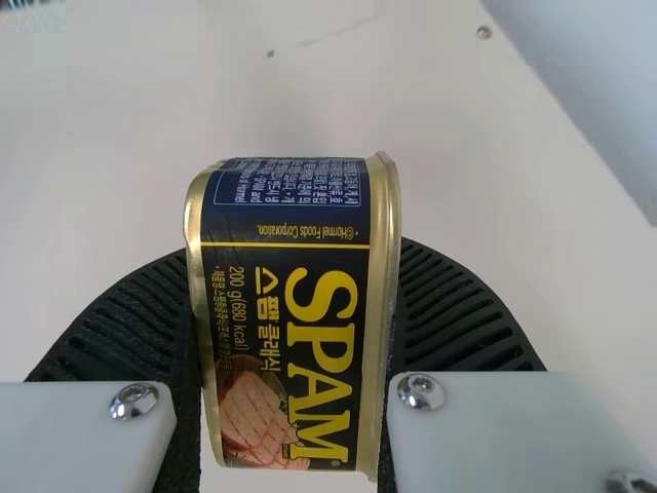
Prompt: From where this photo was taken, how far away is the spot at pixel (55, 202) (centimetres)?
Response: 30.5 centimetres

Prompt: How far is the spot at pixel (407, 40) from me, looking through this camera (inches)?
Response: 15.2 inches

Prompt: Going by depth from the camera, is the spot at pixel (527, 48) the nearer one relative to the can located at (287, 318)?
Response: Nope

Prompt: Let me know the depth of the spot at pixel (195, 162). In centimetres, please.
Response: 32.3 centimetres

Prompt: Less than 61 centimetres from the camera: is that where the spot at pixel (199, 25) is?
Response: Yep

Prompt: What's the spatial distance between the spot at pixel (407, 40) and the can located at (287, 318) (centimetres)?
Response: 37.4 centimetres

